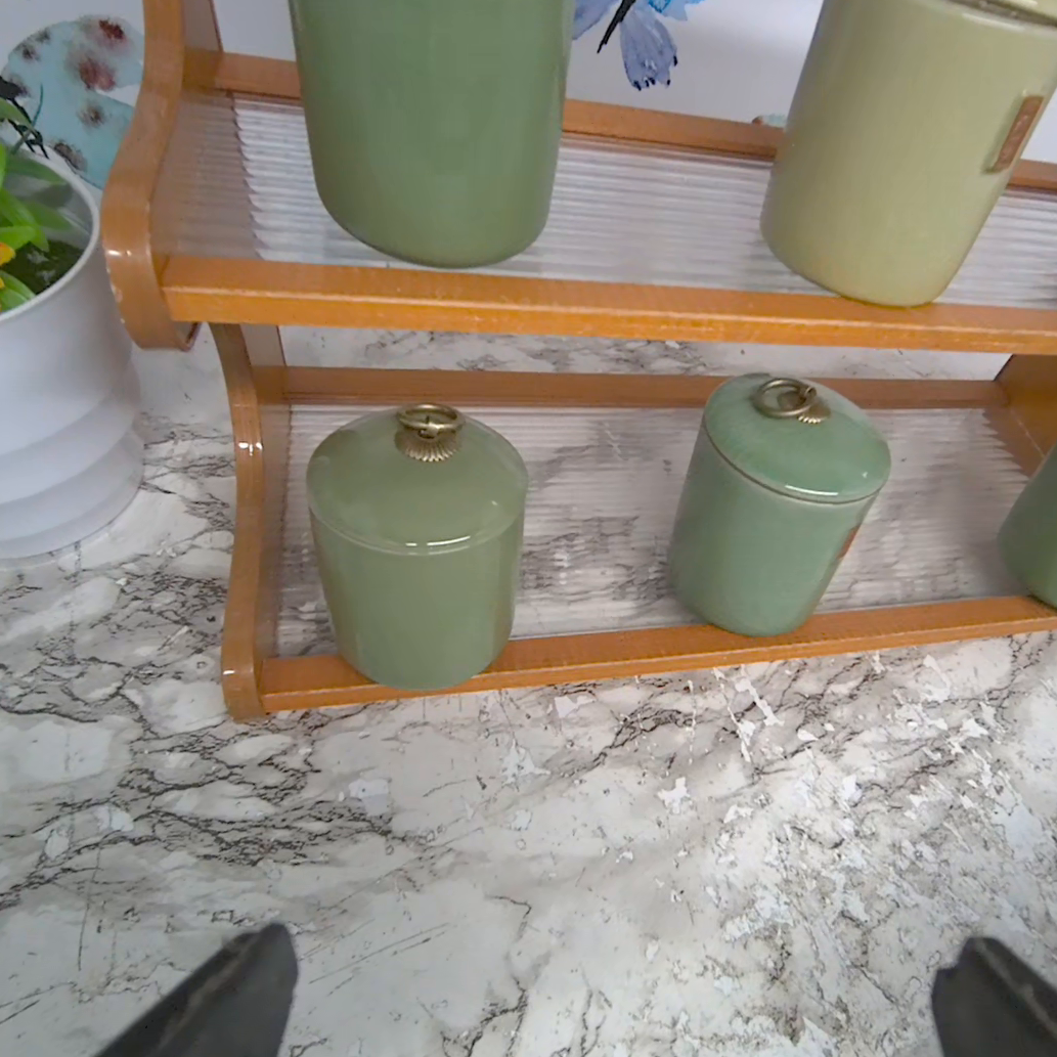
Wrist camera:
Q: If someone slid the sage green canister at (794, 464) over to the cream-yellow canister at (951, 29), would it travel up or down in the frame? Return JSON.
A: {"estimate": "up"}
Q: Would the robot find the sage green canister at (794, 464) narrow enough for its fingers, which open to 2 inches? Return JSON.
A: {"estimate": false}
